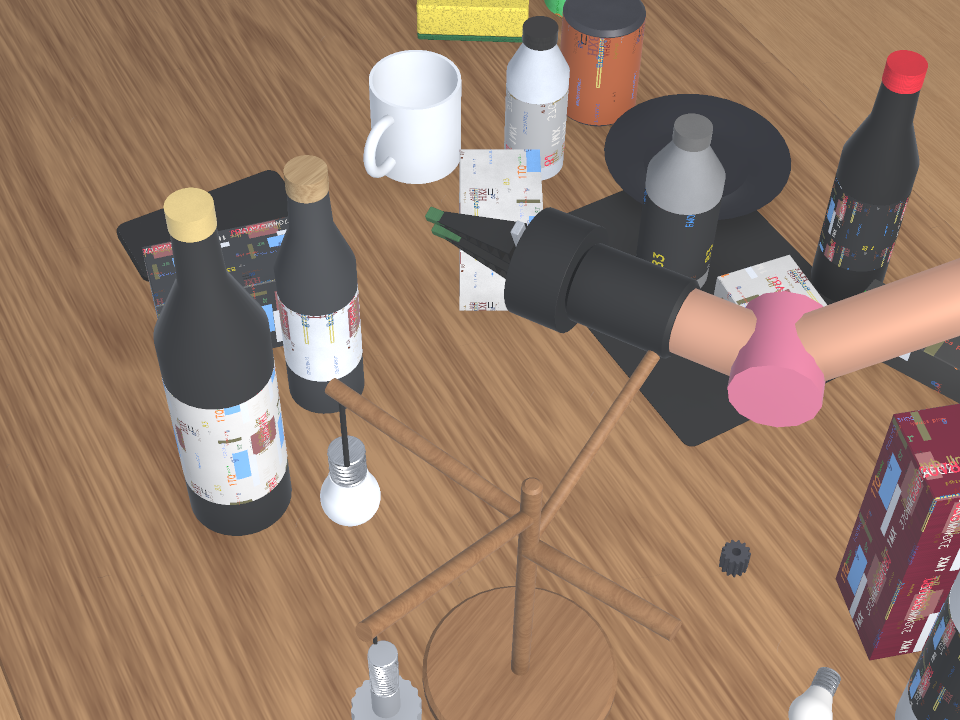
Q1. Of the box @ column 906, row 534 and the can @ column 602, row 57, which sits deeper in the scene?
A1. can

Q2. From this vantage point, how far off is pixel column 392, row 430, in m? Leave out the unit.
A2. 0.94

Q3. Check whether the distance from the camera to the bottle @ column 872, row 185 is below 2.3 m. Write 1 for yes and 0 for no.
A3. 1

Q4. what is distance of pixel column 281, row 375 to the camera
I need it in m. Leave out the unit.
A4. 1.24

